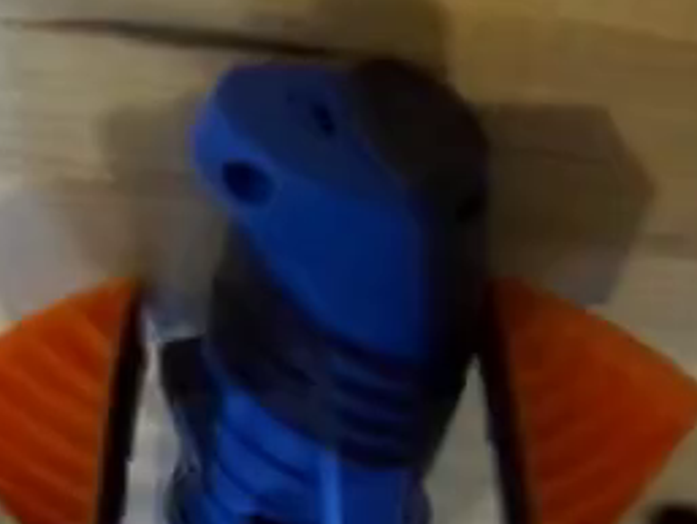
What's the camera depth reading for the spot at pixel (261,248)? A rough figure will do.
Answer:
7 in
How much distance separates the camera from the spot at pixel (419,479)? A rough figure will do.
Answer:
8 in
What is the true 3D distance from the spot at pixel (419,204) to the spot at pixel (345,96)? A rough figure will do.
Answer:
1 in
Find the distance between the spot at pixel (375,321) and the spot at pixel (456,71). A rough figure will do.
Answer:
2 in
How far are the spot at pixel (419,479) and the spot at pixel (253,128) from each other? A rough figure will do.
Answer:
3 in
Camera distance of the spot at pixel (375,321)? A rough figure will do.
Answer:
7 in
